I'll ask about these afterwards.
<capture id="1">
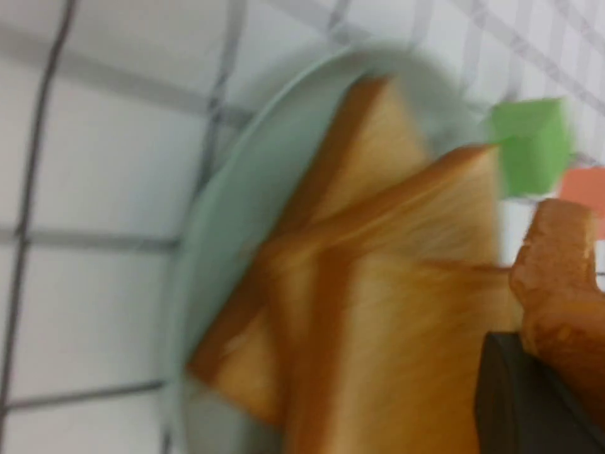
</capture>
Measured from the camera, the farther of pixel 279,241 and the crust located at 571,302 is pixel 279,241.
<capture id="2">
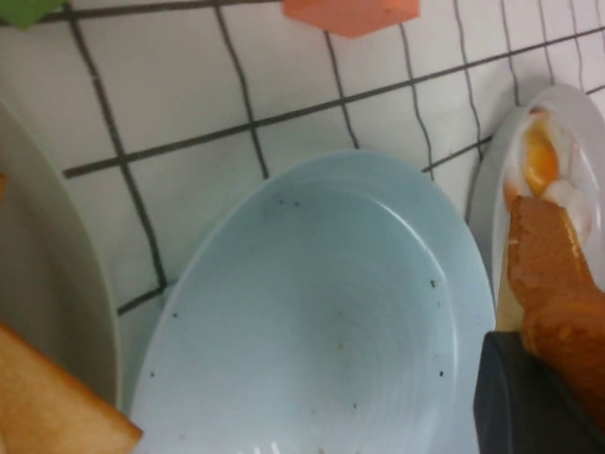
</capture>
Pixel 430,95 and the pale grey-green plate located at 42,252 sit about 0.190 m from each other.
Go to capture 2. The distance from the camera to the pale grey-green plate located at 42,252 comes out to 0.132 m.
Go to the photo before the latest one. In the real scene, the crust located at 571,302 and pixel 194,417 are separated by 0.128 m, point to point.
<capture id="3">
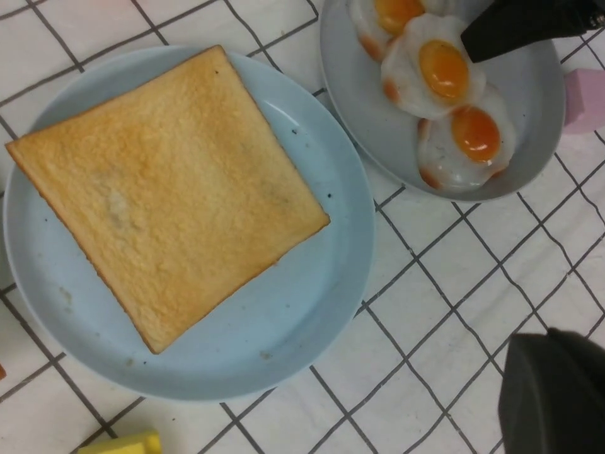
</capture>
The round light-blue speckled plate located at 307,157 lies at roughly 0.342 m from the camera.
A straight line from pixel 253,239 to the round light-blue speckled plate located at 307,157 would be 0.070 m long.
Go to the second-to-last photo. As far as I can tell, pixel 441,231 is 0.250 m from the camera.
